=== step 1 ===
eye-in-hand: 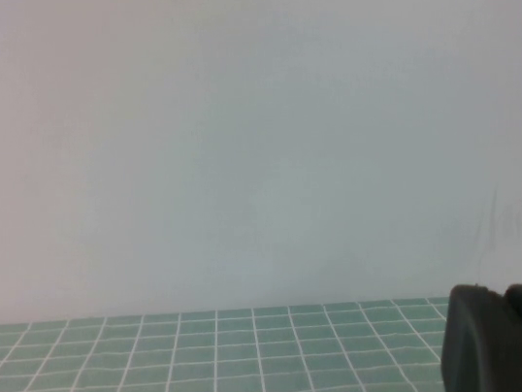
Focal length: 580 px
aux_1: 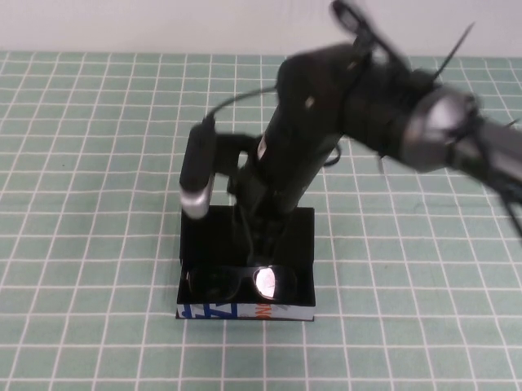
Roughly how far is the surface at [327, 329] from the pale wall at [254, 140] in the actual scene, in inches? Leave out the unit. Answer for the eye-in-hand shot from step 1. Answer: 9.0
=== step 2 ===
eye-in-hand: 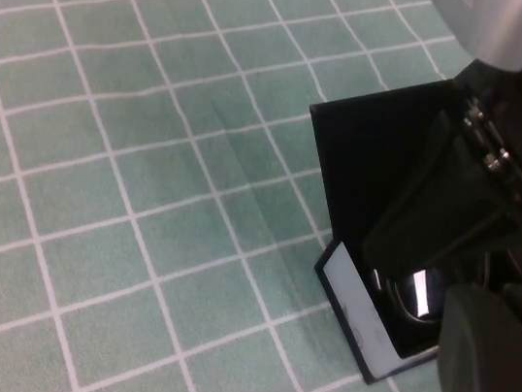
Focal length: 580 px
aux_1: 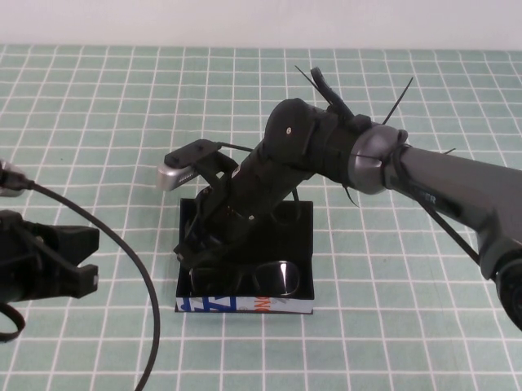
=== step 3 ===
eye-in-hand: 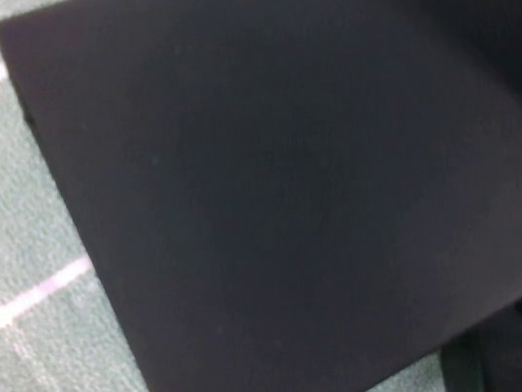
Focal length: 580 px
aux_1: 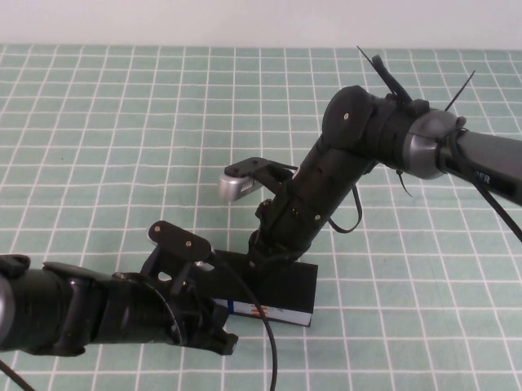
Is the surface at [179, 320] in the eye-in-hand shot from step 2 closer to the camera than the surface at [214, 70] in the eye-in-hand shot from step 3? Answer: nope
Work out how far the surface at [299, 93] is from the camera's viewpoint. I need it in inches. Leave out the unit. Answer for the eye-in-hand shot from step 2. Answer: 13.9
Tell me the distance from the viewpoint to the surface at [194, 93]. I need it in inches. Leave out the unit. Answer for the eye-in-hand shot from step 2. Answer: 13.3
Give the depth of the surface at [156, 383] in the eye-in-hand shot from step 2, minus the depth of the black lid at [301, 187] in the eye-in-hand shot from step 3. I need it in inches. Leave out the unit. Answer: 6.4
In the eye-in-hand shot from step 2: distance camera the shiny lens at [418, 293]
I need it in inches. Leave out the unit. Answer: 10.8
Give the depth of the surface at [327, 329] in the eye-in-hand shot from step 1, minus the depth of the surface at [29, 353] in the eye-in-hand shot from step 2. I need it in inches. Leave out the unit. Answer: 15.9
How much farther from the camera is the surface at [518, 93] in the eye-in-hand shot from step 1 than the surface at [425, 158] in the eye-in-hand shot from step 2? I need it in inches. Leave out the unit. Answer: 16.9
